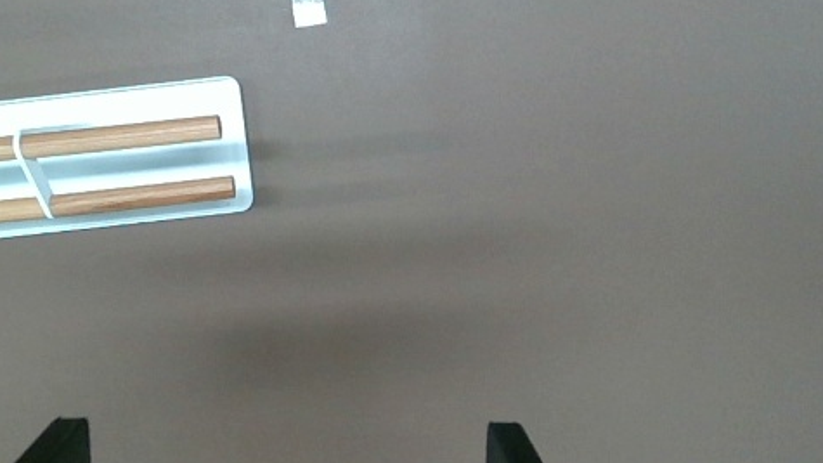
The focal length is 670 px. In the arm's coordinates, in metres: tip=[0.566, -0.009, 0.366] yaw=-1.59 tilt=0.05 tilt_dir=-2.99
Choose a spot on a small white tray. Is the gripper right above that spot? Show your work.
Small white tray: at (207, 96)
Where the gripper would land: (316, 194)
Offset right in the image ~ -0.084 m
Offset up in the image ~ 0.079 m
Image right, in the arm's axes = (cos(yaw), sin(yaw)) = (cos(-1.59), sin(-1.59)) = (-0.019, -1.000)
Image up, in the arm's axes = (-sin(yaw), cos(yaw)) = (1.000, -0.019)
Move = offset right * image right + offset up * image up = -0.084 * (-0.019, -1.000) + 0.079 * (1.000, -0.019) = (0.081, 0.082) m
New position = tip + move = (0.566, -0.009) + (0.081, 0.082) = (0.647, 0.073) m
Length of the move = sqrt(0.081**2 + 0.082**2) = 0.115 m
Lined up (within 0.02 m)? 0.115 >= 0.02, so no
